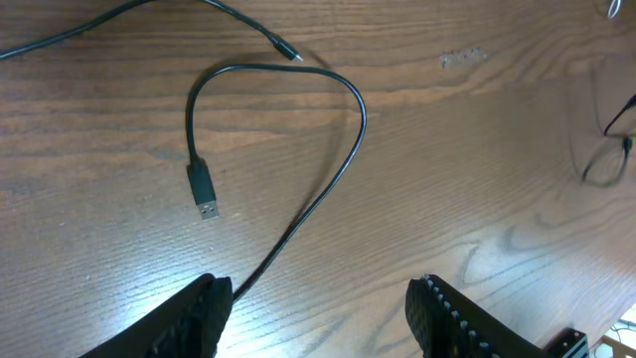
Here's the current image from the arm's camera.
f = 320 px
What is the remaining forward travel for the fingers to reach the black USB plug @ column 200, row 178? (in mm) The black USB plug @ column 200, row 178: 149 mm.
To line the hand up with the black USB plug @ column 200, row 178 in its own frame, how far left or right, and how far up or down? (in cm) It's 9.1 cm to the left and 3.5 cm down in the gripper's frame.
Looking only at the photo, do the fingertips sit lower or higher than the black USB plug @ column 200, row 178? The fingertips are lower in the photo.
